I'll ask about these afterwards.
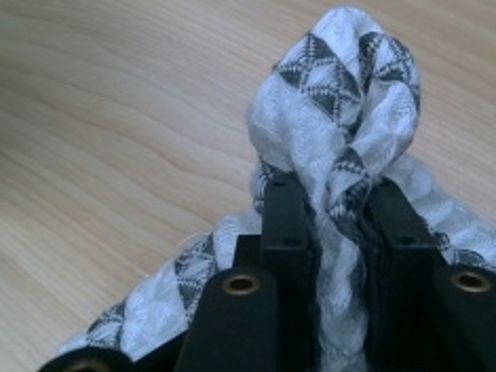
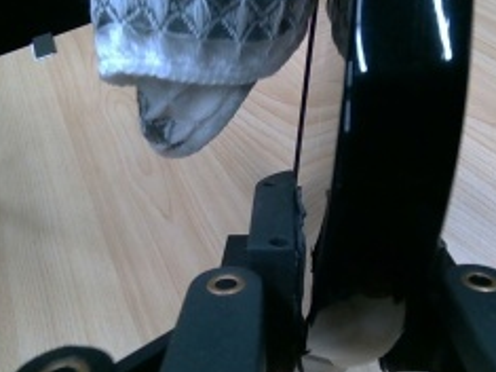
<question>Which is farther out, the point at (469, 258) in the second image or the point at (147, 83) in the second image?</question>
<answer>the point at (469, 258) in the second image</answer>
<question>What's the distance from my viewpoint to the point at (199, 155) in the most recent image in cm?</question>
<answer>about 34.5 cm</answer>
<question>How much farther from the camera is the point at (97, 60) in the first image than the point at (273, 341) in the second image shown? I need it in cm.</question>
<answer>15.2 cm</answer>
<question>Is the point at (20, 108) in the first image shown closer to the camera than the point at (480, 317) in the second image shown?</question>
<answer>no</answer>
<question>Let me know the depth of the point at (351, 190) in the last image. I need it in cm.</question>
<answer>about 6.0 cm</answer>
